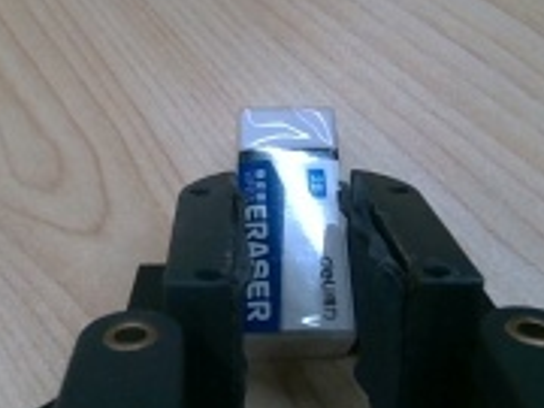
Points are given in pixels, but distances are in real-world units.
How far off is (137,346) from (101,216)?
5.9cm

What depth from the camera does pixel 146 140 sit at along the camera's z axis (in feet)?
0.422

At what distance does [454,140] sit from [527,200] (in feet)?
0.058

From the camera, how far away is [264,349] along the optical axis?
0.089 metres

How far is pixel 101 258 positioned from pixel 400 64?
0.241ft

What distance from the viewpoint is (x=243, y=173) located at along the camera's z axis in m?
0.095

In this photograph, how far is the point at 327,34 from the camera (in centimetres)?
14.4

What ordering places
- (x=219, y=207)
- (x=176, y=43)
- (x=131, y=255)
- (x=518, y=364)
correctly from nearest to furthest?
(x=518, y=364) < (x=219, y=207) < (x=131, y=255) < (x=176, y=43)

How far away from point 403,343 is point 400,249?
0.011 meters

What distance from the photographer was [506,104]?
0.134 metres

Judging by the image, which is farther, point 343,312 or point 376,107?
point 376,107

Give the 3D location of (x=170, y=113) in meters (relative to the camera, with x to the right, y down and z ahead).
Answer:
(-0.021, -0.019, 0.132)

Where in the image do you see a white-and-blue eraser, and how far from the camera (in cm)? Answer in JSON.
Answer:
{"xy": [294, 255], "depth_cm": 9.0}

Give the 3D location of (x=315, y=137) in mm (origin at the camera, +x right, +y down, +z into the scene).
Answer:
(6, -10, 97)

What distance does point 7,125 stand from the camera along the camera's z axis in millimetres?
130

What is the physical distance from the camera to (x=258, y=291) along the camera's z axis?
0.088m

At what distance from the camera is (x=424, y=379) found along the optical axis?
2.92 inches

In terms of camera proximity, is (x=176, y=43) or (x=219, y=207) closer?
(x=219, y=207)
